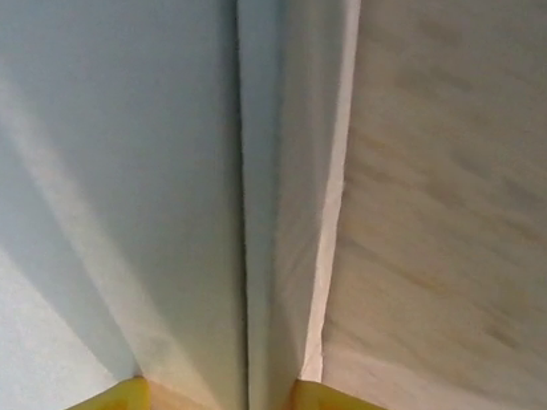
[request] Please estimate how far the surface at (121, 346) lies from the surface at (190, 157). In meters, please. Answer in JSON.
[reply] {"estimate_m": 0.048}
[request] Depth reading at the surface at (494, 82) (meters)? Answer in JSON.
[reply] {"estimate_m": 0.068}
[request] Is it the surface at (437, 69) or the surface at (121, 346) that's closer to the camera? Answer in JSON.
[reply] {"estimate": "surface at (437, 69)"}
[request] Quick check: how far is the surface at (97, 374) from the surface at (432, 353) (meters)? Answer in JSON.
[reply] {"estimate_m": 0.065}
[request] I'd like to know the distance between the surface at (494, 82) and the surface at (437, 69). In meters, please. Answer in JSON.
[reply] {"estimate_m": 0.007}
[request] Which sits in front relative to the camera, the surface at (190, 157) or the surface at (432, 353)? Answer in JSON.
[reply] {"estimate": "surface at (190, 157)"}
[request] Please determine whether the surface at (97, 374) is closer to the camera than the surface at (491, 27). Answer in JSON.
[reply] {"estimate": false}
